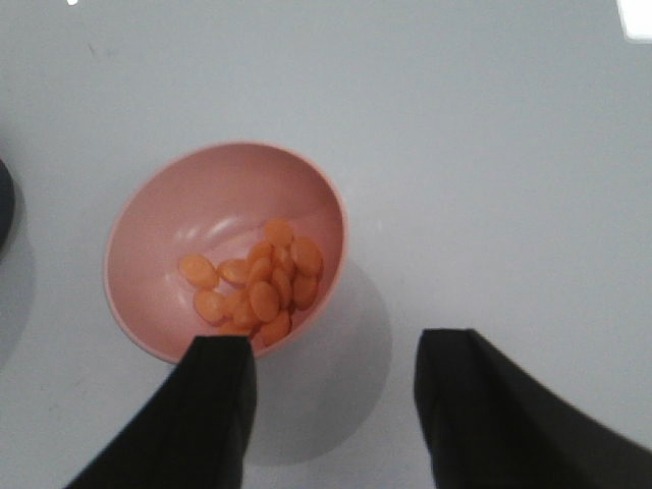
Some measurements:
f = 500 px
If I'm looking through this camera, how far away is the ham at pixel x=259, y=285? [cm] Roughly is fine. That's 30 cm.
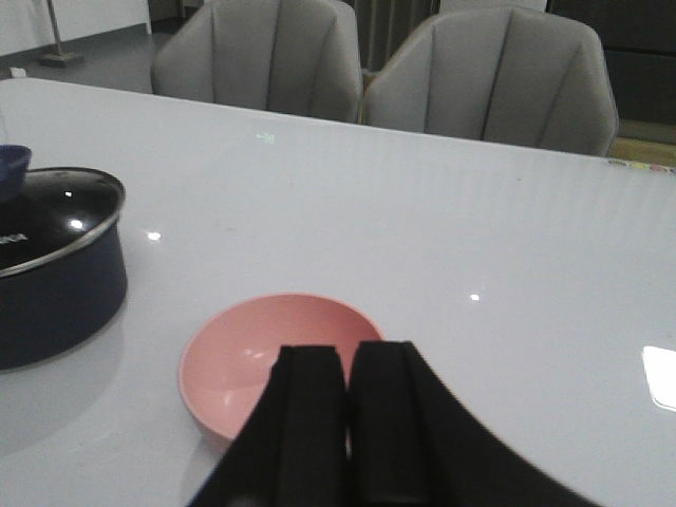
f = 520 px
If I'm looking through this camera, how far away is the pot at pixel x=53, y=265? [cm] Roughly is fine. That's 37 cm.
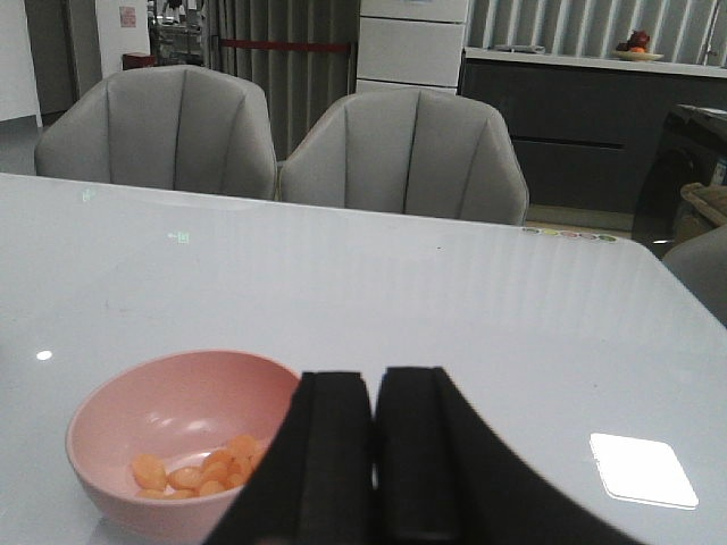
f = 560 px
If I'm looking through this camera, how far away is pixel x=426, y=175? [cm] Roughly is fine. That's 117 cm.
